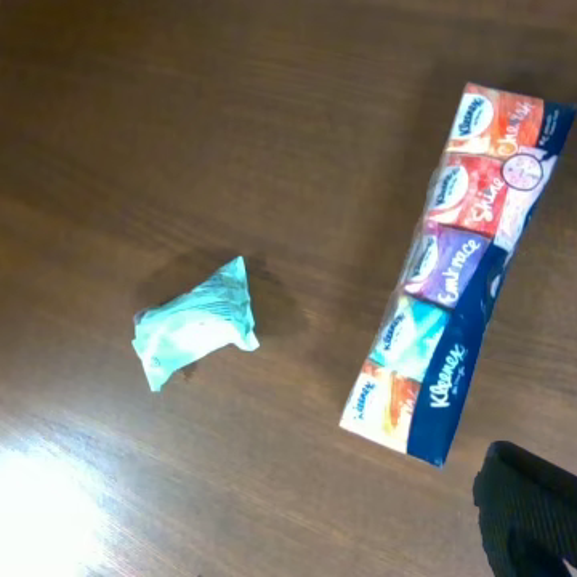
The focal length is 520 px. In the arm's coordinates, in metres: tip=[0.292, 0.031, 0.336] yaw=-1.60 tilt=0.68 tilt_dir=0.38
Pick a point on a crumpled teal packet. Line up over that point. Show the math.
Crumpled teal packet: at (197, 322)
Going straight down, the gripper lands at: (349, 402)
Offset right in the image ≈ -0.121 m
Offset up in the image ≈ 0.060 m
Image right, in the arm's axes = (cos(yaw), sin(yaw)) = (cos(-1.60), sin(-1.60)) = (-0.029, -1.000)
Image up, in the arm's axes = (-sin(yaw), cos(yaw)) = (1.000, -0.029)
Move = offset right × image right + offset up × image up = -0.121 × (-0.029, -1.000) + 0.060 × (1.000, -0.029) = (0.064, 0.119) m
New position = tip + move = (0.292, 0.031) + (0.064, 0.119) = (0.356, 0.150) m
Length of the move = √(0.064² + 0.119²) = 0.135 m
Lined up to begin with (within 0.02 m)? 0.135 ≥ 0.02, so no
